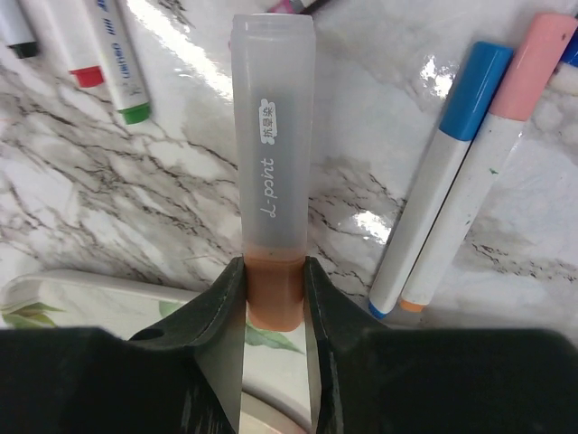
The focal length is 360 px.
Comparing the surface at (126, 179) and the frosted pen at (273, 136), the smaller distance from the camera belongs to the frosted pen at (273, 136).
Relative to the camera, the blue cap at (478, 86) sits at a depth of 11.3 cm.
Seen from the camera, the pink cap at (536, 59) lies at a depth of 10.6 cm.
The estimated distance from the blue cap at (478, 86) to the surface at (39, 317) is 27.5 cm.
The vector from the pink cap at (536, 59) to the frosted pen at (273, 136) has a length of 8.3 cm.
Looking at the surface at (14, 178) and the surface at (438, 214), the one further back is the surface at (14, 178).
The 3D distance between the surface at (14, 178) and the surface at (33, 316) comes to 9.8 cm.
